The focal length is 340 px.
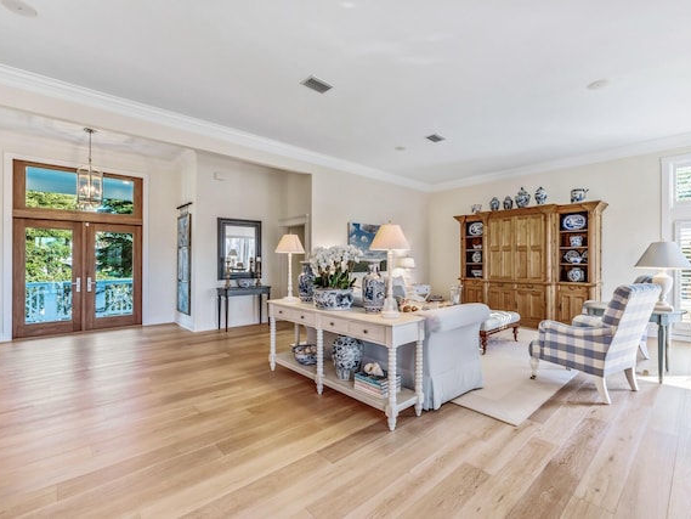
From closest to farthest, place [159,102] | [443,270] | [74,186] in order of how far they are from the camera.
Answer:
[159,102] < [74,186] < [443,270]

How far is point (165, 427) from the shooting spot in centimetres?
263

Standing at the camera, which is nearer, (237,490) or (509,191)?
(237,490)

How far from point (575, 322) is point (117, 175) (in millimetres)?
7412

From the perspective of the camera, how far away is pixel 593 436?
7.81ft

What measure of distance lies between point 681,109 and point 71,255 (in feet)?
30.1

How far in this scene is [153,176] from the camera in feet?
22.0

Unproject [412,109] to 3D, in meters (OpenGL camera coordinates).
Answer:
(0.83, 1.84, -4.21)

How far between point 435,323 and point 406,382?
0.63 m

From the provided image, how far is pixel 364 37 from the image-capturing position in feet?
9.36

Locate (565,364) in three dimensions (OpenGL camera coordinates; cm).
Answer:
(208, -99, -317)

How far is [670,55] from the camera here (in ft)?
9.74

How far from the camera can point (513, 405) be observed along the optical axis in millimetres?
2891

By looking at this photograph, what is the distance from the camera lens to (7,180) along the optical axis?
5.39 meters

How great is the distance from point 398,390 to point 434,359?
392 millimetres

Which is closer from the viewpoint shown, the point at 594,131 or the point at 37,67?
the point at 37,67

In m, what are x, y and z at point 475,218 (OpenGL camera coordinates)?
(2.68, 0.85, -6.96)

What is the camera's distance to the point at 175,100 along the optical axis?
13.1ft

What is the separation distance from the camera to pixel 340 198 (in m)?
6.50

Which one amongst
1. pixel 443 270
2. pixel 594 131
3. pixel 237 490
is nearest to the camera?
pixel 237 490

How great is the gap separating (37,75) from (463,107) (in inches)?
179

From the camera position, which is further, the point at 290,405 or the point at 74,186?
the point at 74,186

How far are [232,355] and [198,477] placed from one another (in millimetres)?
2580
